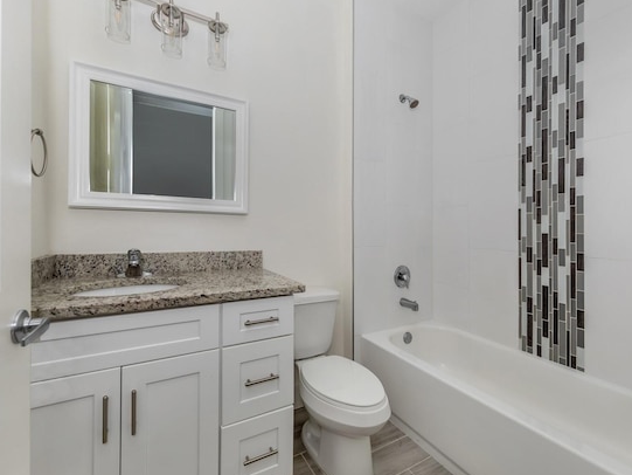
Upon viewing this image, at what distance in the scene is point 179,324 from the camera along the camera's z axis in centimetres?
109

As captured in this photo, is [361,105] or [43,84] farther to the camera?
[361,105]

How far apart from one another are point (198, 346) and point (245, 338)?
171mm

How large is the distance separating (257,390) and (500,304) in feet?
5.04

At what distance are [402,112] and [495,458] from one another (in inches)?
79.2

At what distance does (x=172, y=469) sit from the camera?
109cm

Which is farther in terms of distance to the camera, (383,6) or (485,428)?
(383,6)

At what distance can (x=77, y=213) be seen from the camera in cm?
141

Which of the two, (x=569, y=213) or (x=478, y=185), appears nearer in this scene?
(x=569, y=213)

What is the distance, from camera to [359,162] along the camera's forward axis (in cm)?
199

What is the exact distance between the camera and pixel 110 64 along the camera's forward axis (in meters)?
1.47

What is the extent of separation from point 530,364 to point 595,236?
0.76 meters

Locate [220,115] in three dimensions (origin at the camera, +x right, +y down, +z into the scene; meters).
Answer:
(-0.51, -0.66, 1.70)

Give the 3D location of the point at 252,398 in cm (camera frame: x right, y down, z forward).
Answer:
(-24, 62, 121)

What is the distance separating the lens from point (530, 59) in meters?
1.72

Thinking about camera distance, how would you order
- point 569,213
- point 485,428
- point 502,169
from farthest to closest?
1. point 502,169
2. point 569,213
3. point 485,428

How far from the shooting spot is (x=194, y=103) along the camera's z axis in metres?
1.64

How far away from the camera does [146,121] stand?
1534 mm

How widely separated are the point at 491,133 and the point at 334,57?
1124mm

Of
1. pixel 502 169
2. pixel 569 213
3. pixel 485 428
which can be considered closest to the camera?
pixel 485 428

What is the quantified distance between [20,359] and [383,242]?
1819 mm

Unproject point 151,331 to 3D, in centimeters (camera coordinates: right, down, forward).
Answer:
(-54, 31, 105)

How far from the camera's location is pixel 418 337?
2176 mm
